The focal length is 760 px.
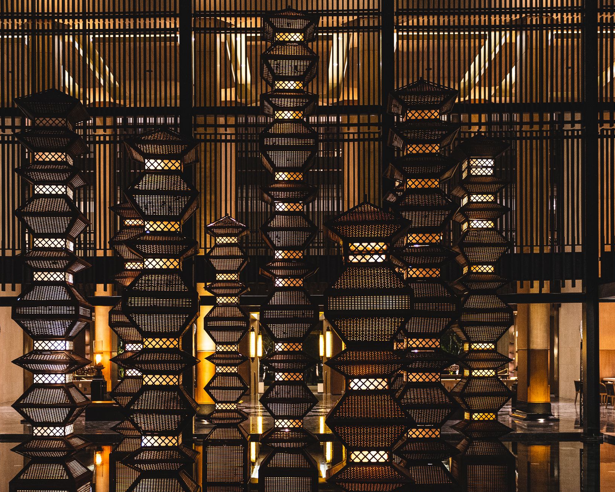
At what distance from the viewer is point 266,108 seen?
23.7 ft

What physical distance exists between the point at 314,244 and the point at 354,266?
206 inches

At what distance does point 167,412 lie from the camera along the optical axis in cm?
621

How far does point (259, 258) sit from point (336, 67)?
3.61 metres

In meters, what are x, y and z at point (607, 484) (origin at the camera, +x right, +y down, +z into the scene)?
(3.00, 2.38, 7.59)

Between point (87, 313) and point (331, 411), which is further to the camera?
point (87, 313)

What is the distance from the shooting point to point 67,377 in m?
6.88

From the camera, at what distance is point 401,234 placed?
5.93 metres

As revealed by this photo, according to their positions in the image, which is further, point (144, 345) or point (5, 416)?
point (5, 416)

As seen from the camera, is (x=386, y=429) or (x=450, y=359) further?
(x=450, y=359)

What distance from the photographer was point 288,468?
645 centimetres

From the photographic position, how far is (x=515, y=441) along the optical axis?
11.0 metres

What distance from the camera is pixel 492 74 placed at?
11.7 meters

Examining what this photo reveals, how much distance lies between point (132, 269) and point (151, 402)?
283 cm

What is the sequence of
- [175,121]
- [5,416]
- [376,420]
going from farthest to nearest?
[5,416] → [175,121] → [376,420]

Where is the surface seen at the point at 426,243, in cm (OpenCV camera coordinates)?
(108, -2, 689)

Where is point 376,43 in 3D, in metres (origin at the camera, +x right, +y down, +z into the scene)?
(1.03, -3.01, 11.42)

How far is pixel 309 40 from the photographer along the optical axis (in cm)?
716

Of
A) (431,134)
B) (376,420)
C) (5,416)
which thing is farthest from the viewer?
(5,416)

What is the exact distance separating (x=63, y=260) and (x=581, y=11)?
27.5ft

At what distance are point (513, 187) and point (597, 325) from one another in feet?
7.64

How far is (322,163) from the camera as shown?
1351 centimetres

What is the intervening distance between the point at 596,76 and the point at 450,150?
7.65 ft
